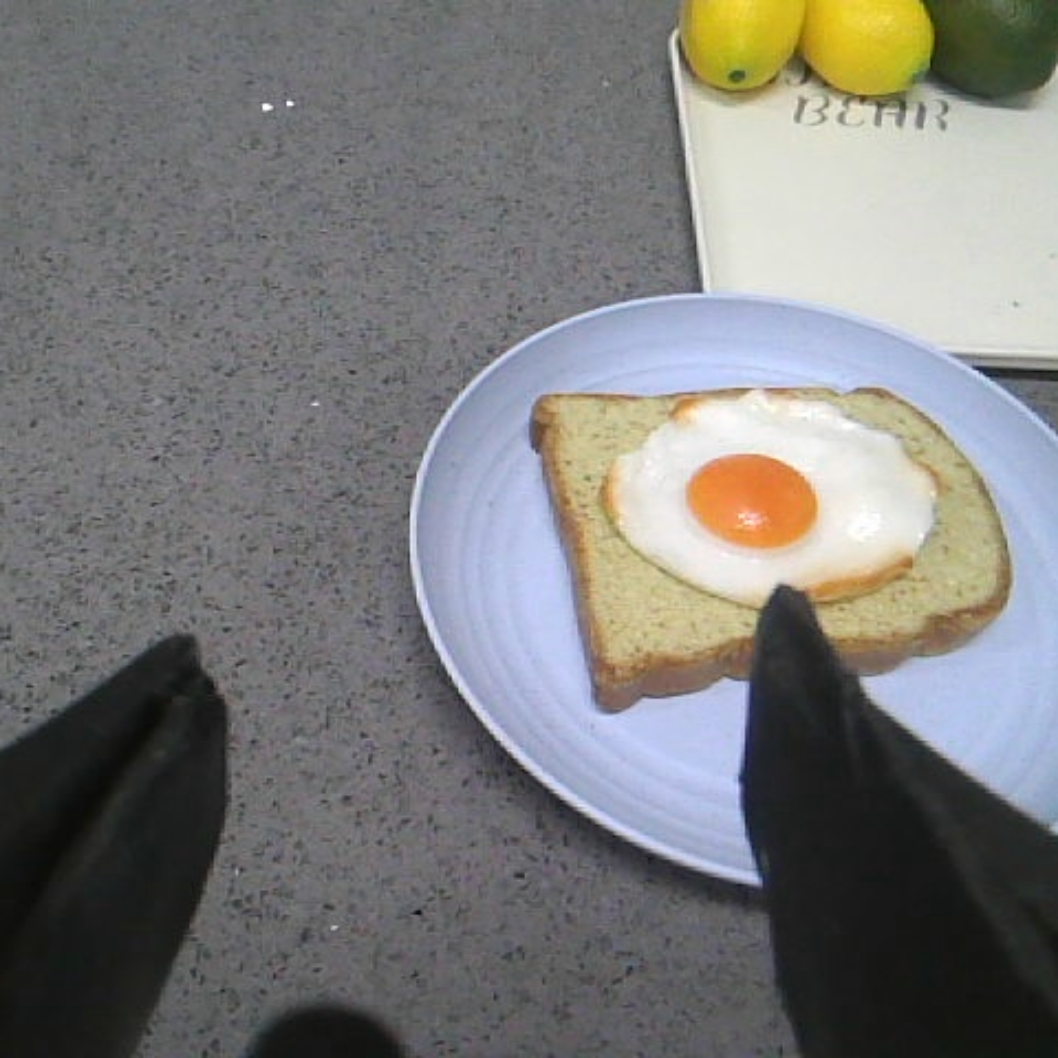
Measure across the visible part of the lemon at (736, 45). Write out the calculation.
Real size ~ 5.5 cm
Opposite edges: (682, 45), (794, 45)
Apparent size = 794 - 682 = 112 px
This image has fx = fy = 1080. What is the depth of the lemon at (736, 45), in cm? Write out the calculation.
Depth = focal length * real size / apparent size = 1080 * 5.5 / 112 = 53.0 cm
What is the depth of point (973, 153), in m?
0.54
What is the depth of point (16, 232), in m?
0.47
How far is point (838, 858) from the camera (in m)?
0.09
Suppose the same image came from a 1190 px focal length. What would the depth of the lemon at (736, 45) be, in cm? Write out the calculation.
Depth = focal length * real size / apparent size = 1190 * 5.5 / 112 = 58.4 cm
